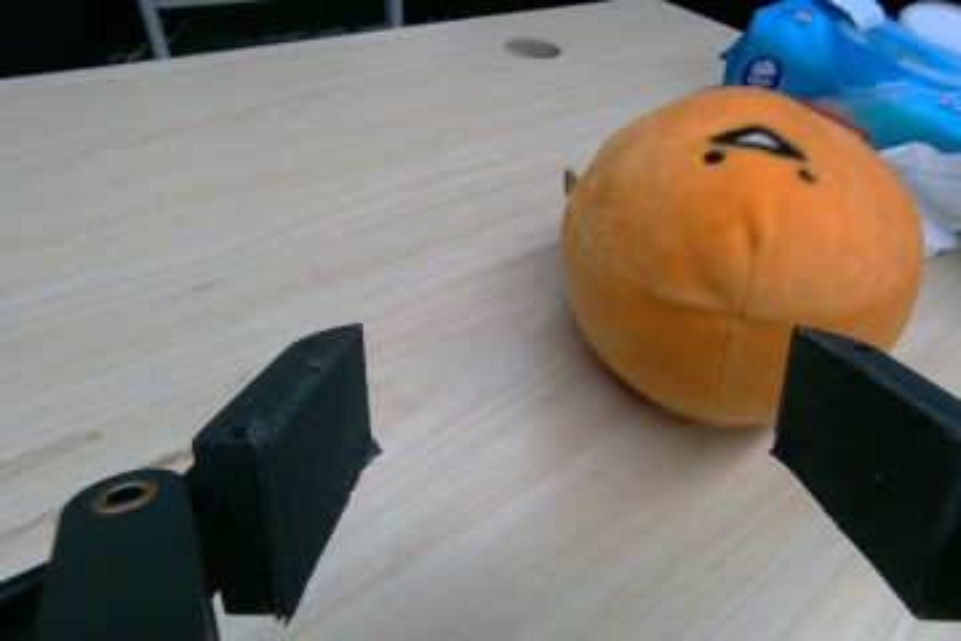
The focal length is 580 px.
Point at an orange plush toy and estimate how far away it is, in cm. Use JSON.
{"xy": [740, 220], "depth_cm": 15.7}
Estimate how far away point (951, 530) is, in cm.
6.7
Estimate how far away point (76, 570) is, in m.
0.05
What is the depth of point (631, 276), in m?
0.17
